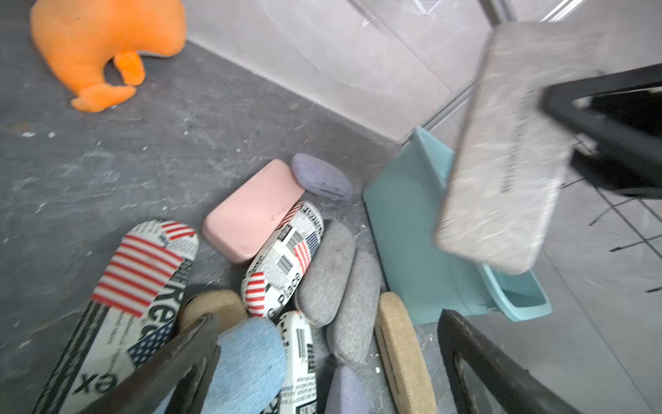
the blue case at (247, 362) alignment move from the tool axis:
62 mm to the left and 95 mm down
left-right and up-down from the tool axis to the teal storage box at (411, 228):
139 mm to the right and 132 mm down
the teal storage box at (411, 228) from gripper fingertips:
327 mm
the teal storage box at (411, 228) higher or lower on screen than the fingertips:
higher
